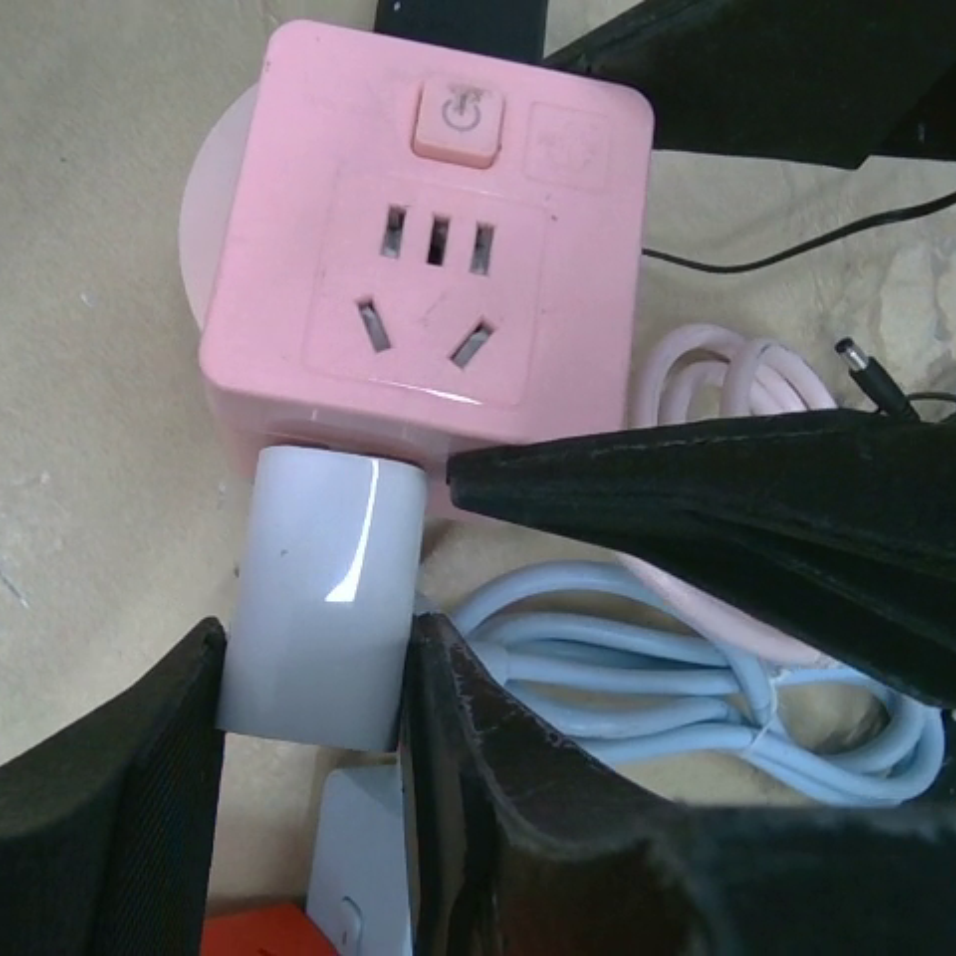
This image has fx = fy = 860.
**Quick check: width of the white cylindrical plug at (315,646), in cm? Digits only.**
2.5

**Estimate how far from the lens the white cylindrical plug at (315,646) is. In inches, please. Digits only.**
4.7

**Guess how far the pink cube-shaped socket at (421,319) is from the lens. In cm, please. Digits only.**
11.7

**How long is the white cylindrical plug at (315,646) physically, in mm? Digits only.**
41

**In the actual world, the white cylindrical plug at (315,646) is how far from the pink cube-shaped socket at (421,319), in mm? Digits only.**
48

